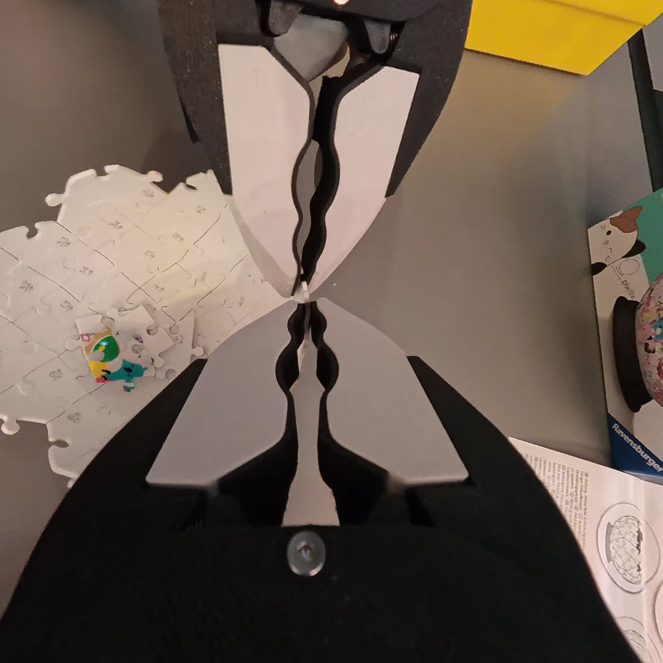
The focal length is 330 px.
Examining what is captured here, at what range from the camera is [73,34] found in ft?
0.750

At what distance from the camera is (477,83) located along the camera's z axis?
30.9 cm

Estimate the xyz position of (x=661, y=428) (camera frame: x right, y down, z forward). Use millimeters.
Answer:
(203, 60, 220)

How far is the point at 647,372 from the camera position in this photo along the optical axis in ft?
0.760

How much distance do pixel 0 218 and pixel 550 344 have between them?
0.380 metres

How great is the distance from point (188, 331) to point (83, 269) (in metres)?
0.057

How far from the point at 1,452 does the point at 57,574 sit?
173 mm

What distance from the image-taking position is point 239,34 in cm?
8.6

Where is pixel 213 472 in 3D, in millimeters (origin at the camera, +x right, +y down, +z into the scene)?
(-24, 28, 65)

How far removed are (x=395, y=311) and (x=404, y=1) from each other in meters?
0.165

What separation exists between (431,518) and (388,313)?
0.180 meters

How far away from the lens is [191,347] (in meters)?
0.179

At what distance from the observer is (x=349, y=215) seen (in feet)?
0.425

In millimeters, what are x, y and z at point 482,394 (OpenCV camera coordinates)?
(103, 43, 235)

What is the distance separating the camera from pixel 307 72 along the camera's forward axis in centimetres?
11.7

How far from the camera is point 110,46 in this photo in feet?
0.765

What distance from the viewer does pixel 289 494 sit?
19.1 centimetres

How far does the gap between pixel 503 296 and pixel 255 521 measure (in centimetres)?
22.9
